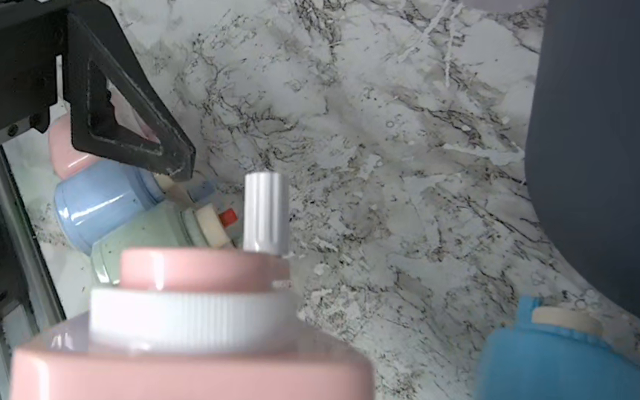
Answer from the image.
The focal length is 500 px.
- What distance is the point at (523,374) from the camera at? [m]
- 0.235 metres
- Estimate the real-world distance between the point at (325,252) and the point at (486,105). [m]
- 0.145 metres
- i need the depth for the point at (531,298)
[m]
- 0.306 metres
